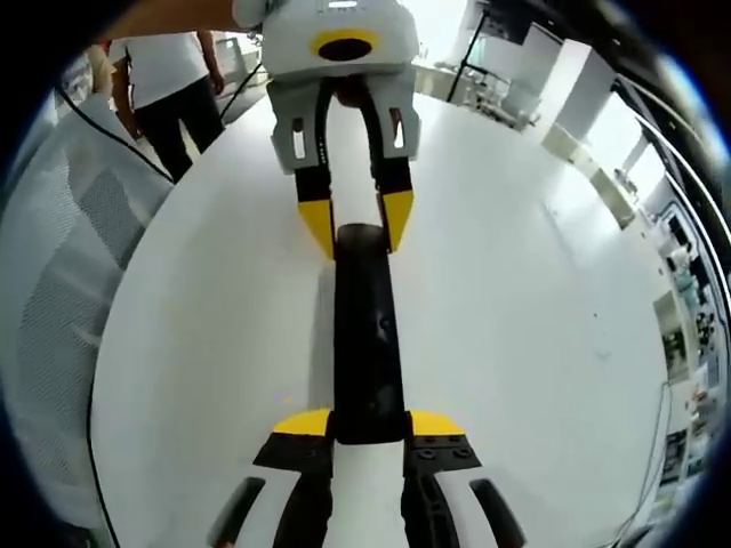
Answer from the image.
the spot at (528, 283) vs the spot at (275, 335) farther: the spot at (528, 283)
the spot at (460, 154) z-depth: 34 cm
the spot at (476, 207) observed depth: 27 cm
